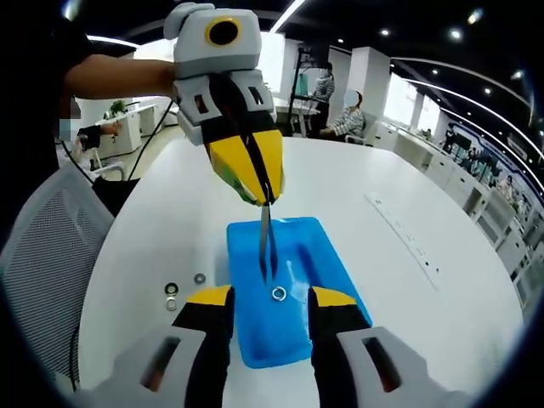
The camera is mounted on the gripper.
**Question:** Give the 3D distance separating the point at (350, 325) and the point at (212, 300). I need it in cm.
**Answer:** 7.1cm

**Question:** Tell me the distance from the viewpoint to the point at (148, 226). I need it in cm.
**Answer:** 26.1cm

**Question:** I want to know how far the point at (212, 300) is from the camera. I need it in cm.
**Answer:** 8.4cm

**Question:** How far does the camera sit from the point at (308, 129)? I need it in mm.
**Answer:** 2216mm

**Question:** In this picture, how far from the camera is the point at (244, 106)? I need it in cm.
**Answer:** 12.1cm

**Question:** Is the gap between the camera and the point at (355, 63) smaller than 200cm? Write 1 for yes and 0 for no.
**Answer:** 0

